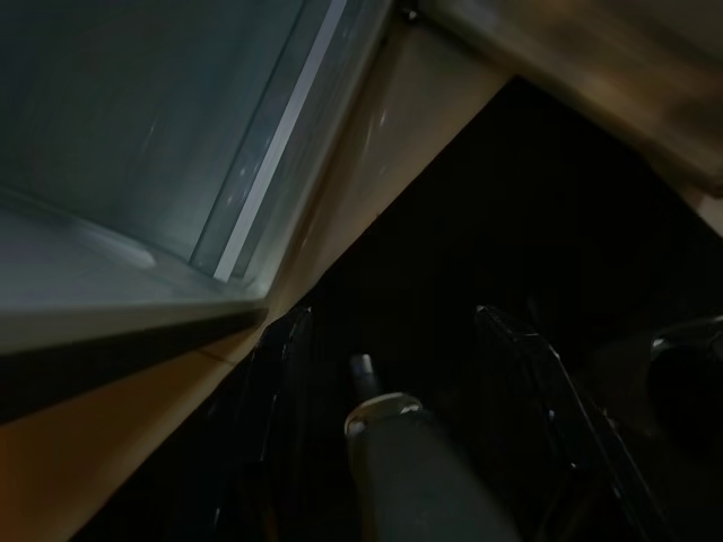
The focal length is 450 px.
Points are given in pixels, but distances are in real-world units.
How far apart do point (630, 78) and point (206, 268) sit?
518 mm

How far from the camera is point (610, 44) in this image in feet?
1.613

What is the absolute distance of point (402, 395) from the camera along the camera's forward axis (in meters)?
0.367

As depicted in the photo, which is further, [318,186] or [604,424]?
[318,186]

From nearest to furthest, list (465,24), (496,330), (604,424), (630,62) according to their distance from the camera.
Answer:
(604,424) → (496,330) → (630,62) → (465,24)

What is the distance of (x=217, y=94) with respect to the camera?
1.647 feet

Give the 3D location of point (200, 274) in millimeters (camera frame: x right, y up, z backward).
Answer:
(-119, -2, -338)

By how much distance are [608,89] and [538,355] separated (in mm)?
597

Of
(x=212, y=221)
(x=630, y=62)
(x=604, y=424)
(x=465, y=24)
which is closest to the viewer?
(x=604, y=424)

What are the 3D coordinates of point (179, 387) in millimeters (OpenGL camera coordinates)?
(-243, -155, -607)

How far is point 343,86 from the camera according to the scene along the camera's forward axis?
555 millimetres

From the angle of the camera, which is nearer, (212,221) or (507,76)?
(212,221)

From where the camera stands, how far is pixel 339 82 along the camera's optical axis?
0.539 metres

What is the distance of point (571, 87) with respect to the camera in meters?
0.577

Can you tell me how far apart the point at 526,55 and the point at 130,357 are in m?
0.582

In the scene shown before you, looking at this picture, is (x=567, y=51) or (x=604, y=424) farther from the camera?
(x=567, y=51)

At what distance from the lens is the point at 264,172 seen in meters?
0.342

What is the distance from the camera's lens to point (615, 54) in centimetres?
50.2

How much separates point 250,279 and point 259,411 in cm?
46.7

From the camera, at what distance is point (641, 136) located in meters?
0.583

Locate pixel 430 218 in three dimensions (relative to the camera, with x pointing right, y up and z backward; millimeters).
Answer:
(102, 78, -645)

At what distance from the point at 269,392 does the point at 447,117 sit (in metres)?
0.648

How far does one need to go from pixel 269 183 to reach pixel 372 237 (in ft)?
1.012
